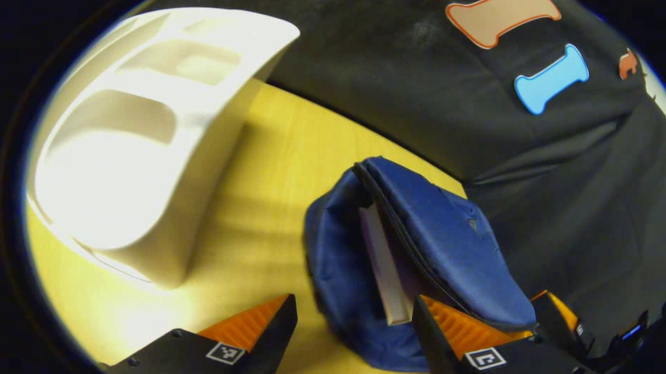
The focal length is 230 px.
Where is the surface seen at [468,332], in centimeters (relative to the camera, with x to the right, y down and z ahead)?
(6.3, 7.7, 7.1)

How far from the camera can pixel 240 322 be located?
0.089 meters

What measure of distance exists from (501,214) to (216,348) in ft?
1.402

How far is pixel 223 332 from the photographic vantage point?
7.6cm

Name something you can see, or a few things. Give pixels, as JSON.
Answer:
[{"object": "pale-edged book", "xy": [385, 269]}]

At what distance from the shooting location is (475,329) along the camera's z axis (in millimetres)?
72

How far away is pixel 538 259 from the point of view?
31.5 centimetres

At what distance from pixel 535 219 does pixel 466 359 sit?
0.395 meters

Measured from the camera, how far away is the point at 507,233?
1.068 feet

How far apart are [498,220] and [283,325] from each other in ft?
1.289

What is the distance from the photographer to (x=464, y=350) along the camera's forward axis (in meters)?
0.058

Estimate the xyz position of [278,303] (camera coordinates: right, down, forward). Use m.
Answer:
(-0.035, 0.078, 0.117)

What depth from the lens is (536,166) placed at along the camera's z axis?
0.784 feet

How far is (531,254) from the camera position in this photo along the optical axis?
1.048 feet

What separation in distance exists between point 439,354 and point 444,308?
0.040 meters

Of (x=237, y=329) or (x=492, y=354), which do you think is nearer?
(x=492, y=354)
